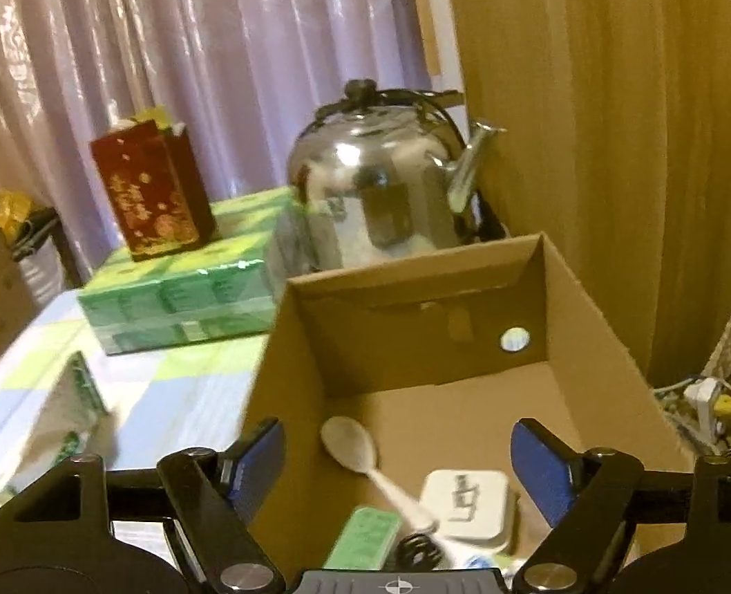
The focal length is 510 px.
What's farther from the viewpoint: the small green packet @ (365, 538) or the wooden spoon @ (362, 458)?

The wooden spoon.

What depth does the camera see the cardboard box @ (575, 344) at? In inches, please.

13.7 in.

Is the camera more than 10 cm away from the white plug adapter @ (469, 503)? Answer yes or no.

Yes.

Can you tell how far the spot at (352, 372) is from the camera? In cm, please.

46.0 cm.

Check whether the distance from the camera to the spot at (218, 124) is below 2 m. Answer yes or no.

Yes.

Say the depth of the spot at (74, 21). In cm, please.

129.4 cm.

